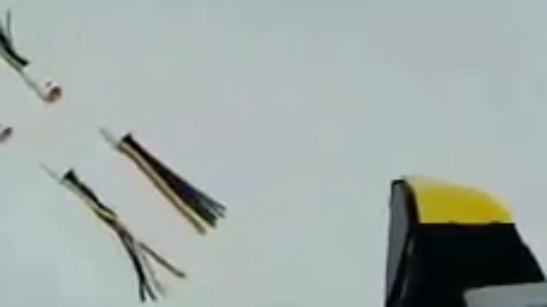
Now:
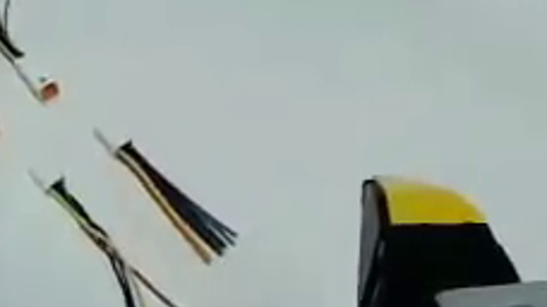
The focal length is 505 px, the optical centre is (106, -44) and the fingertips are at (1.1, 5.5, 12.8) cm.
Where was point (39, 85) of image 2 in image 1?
[45, 89]
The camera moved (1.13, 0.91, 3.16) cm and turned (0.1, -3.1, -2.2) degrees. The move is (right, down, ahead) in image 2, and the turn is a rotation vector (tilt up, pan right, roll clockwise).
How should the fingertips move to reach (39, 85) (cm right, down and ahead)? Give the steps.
In image 1: (45, 89)
Lens distortion: small
Without the rotation = (45, 89) rotated by (-0.1, 3.1, 2.2) degrees = (67, 87)
Parallax in x = 67 - 39 = 28 px
Pixels from centre = 67 - 106 = -39 px
Depth = (focal length * move right - pixels from centre * move ahead) / parallax = (505 * 1.13 - (-39) * 3.16) / 28 = (570.65 - (-123.24)) / 28 = 693.89 / 28 = 24.8 cm
Right of the camera ~ -3.4 cm
Down from the camera ~ 6.5 cm
From the fingertips = (right, down, depth) - fingertips = (-3.4, 6.5, 24.8) - (1.1, 5.5, 12.8) = (-4.5, 1.0, 12.0) cm
If I closed now, would that point be between the fingertips? no
